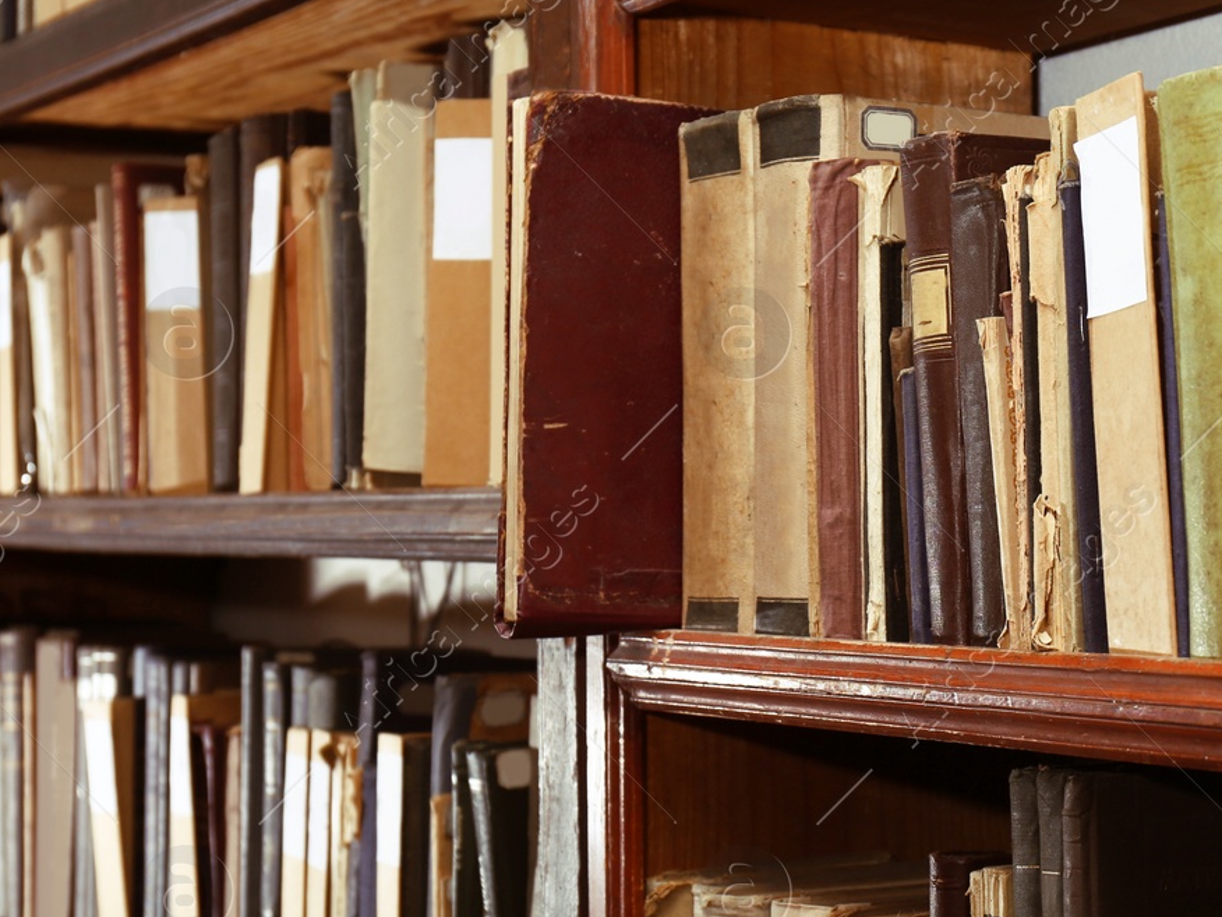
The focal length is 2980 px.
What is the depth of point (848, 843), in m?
1.530
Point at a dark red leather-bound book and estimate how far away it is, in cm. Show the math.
Position in the image: (596, 370)
Opposite edges: (587, 628), (606, 97)
Size in the image = sqrt((606 - 587)**2 + (628 - 97)**2) = 531 px
Real size ~ 24.3 cm
Depth = focal length * real size / size in the image = 2980 * 24.3 / 531 = 136.4 cm
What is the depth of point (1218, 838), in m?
1.264
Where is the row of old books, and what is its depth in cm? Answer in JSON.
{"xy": [271, 836], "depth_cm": 181.8}
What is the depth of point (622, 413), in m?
1.373
